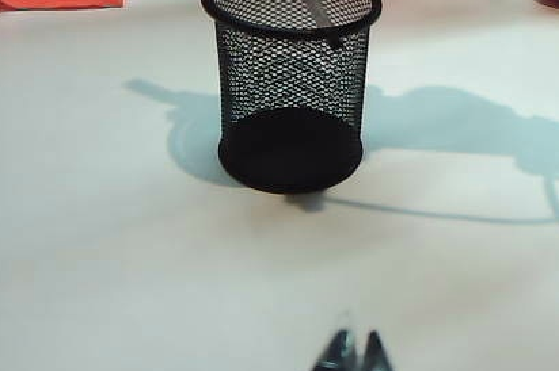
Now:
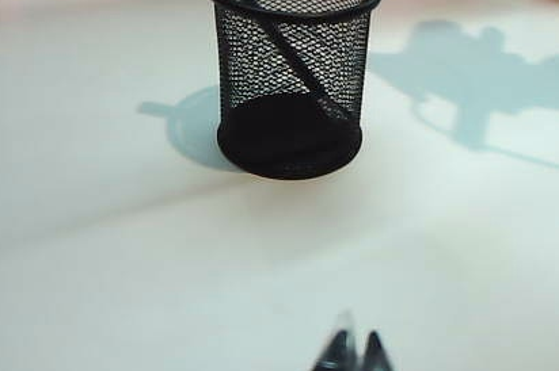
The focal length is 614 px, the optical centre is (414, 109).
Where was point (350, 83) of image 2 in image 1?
[350, 92]
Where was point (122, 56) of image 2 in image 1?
[124, 71]
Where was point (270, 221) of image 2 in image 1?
[271, 234]
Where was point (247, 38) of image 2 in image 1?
[248, 53]
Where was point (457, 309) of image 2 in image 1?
[458, 321]
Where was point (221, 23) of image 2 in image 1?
[222, 39]
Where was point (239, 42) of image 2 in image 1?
[240, 57]
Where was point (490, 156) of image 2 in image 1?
[490, 167]
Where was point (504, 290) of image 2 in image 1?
[504, 302]
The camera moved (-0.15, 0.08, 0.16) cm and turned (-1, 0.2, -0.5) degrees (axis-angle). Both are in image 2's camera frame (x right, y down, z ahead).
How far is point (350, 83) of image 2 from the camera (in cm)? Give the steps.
Same point in image 1: (350, 92)
Lens distortion: small
Corrected for the turn = (350, 92) rotated by (1, -0.2, 0.5) degrees = (348, 81)
Parallax in x = 348 − 350 = -2 px, too small to triangulate
Depth ≈ 32.7 cm
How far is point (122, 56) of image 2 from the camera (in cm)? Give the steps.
Same point in image 1: (124, 71)
Lens distortion: small
Corrected for the turn = (124, 71) rotated by (1, -0.2, 0.5) degrees = (121, 58)
Parallax in y = 58 − 56 = 2 px, too small to triangulate
Depth ≈ 41.5 cm
